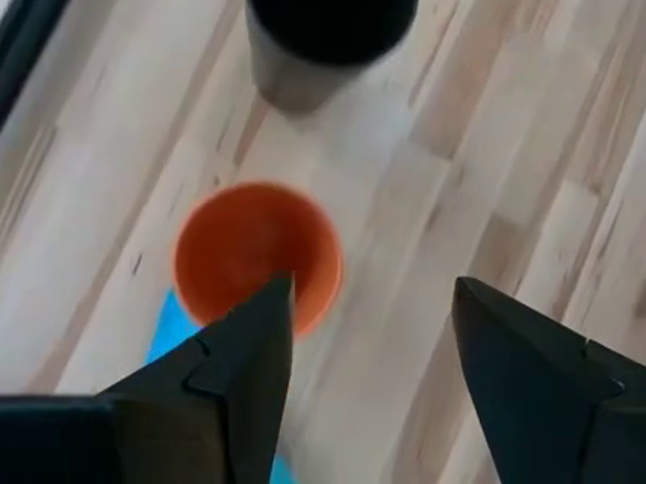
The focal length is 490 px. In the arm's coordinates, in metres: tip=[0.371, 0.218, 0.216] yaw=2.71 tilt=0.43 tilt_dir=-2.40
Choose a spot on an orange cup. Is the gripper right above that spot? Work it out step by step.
Orange cup: at (254, 254)
Where the gripper would land: (306, 264)
Error right in the picture ~ -0.027 m
Error up in the picture ~ 0.003 m
Picture right, in the arm's axes = (cos(yaw), sin(yaw)) = (cos(2.71), sin(2.71)) = (-0.908, 0.418)
Picture up, in the arm's axes = (-sin(yaw), cos(yaw)) = (-0.418, -0.908)
Move = error right * picture right + error up * picture up = -0.027 * (-0.908, 0.418) + 0.003 * (-0.418, -0.908) = (0.023, -0.014) m
New position = tip + move = (0.371, 0.218) + (0.023, -0.014) = (0.394, 0.204) m
Length of the move = sqrt(0.023**2 + (-0.014)**2) = 0.027 m
Lined up (within 0.02 m)? 0.027 >= 0.02, so no
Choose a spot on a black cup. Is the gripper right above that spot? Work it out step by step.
Black cup: at (330, 14)
Where the gripper would land: (306, 264)
Error right in the picture ~ 0.017 m
Error up in the picture ~ 0.148 m
Picture right, in the arm's axes = (cos(yaw), sin(yaw)) = (cos(2.71), sin(2.71)) = (-0.908, 0.418)
Picture up, in the arm's axes = (-sin(yaw), cos(yaw)) = (-0.418, -0.908)
Move = error right * picture right + error up * picture up = 0.017 * (-0.908, 0.418) + 0.148 * (-0.418, -0.908) = (-0.077, -0.127) m
New position = tip + move = (0.371, 0.218) + (-0.077, -0.127) = (0.294, 0.091) m
Length of the move = sqrt((-0.077)**2 + (-0.127)**2) = 0.149 m
Lined up (within 0.02 m)? 0.149 >= 0.02, so no
